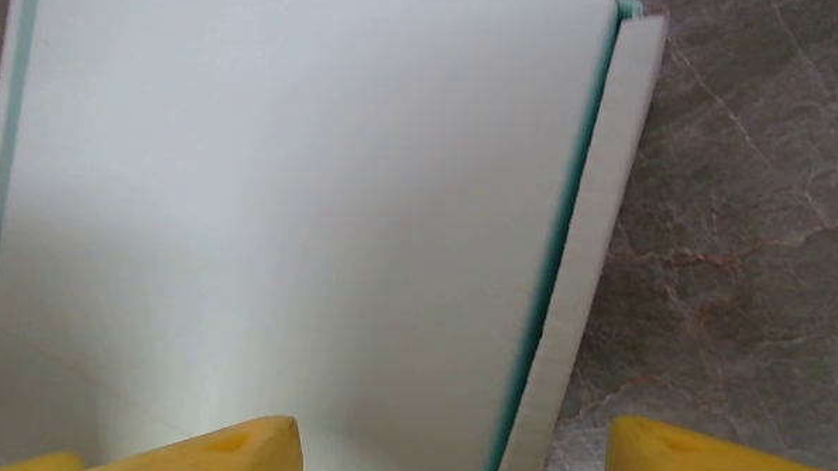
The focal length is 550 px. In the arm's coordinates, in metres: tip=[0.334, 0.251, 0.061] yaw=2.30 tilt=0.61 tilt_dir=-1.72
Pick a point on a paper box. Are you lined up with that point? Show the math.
Paper box: at (304, 182)
Going straight down, the gripper lands at: (453, 442)
Gap right in the picture ≈ -0.029 m
Gap up in the picture ≈ 0.044 m
Picture right, in the arm's axes = (cos(yaw), sin(yaw)) = (cos(2.30), sin(2.30)) = (-0.666, 0.746)
Picture up, in the arm's axes = (-sin(yaw), cos(yaw)) = (-0.746, -0.666)
Move = gap right × picture right + gap up × picture up = -0.029 × (-0.666, 0.746) + 0.044 × (-0.746, -0.666) = (-0.014, -0.051) m
New position = tip + move = (0.334, 0.251) + (-0.014, -0.051) = (0.320, 0.200) m
Distance to move = √((-0.014)² + (-0.051)²) = 0.053 m
Lined up (within 0.02 m)? 0.053 ≥ 0.02, so no
